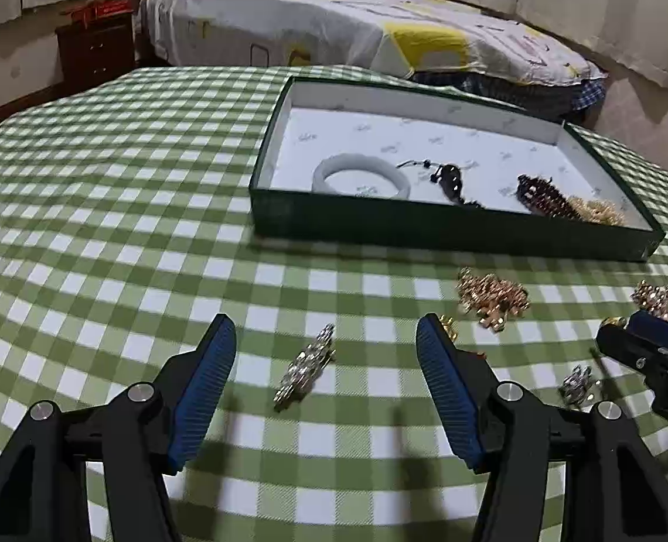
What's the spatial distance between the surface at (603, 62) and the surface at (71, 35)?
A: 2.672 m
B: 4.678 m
A
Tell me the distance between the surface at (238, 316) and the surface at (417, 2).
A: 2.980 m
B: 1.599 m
B
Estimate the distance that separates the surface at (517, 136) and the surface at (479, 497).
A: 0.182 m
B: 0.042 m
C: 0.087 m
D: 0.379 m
D
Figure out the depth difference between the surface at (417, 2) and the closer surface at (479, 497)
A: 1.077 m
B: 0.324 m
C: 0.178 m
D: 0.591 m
A
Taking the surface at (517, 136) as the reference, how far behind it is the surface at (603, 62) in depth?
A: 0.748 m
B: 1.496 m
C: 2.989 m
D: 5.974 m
A
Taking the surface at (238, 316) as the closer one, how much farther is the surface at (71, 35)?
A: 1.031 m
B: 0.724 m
A
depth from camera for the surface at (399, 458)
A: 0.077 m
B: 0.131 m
B
